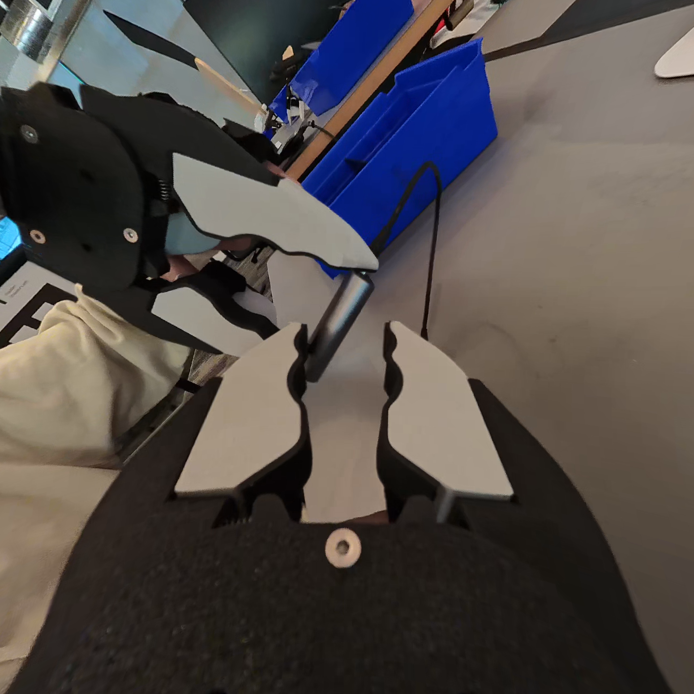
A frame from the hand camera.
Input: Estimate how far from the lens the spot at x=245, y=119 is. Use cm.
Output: 409.1 cm
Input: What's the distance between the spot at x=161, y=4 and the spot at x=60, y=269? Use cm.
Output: 549.2 cm
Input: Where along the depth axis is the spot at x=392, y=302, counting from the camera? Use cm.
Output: 34.6 cm
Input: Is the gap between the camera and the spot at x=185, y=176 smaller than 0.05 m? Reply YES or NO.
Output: NO
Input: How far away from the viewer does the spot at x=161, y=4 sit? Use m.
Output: 3.378 m
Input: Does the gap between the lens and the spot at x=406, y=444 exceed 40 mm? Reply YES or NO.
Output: YES
